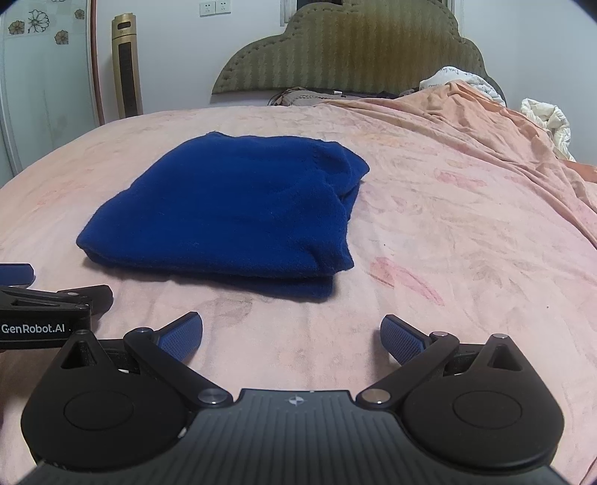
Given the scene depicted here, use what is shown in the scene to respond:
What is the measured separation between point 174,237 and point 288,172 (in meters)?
0.119

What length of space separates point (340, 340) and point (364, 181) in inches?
8.34

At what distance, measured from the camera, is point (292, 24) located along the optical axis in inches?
44.86

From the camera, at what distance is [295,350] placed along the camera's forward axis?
14.1 cm

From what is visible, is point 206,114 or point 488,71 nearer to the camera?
point 206,114

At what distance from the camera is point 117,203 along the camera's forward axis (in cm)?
19.8

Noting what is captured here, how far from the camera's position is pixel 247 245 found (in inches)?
6.88

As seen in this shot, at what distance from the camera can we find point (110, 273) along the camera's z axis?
0.589ft

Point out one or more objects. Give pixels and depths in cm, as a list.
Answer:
- headboard (358,48): 125.1 cm

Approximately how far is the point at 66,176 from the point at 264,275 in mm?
451

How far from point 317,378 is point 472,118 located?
0.755 meters

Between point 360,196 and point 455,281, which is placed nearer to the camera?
point 455,281

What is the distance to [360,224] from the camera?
0.234m

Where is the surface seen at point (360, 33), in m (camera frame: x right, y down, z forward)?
(0.367, -1.224, 1.189)

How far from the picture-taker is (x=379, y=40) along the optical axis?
1222mm

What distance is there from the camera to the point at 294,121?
55.6 centimetres

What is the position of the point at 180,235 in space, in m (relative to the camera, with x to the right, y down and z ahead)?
(-0.078, -0.009, 0.179)

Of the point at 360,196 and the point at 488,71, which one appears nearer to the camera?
the point at 360,196
